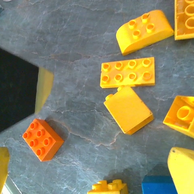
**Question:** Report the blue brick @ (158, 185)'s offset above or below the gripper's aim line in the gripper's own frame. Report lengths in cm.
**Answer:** down 4.8

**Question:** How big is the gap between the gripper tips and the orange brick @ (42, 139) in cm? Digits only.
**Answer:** 12.2

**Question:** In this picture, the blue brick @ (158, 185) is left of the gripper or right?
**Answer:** right

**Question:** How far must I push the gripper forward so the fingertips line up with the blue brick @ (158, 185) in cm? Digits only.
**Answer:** 1.3

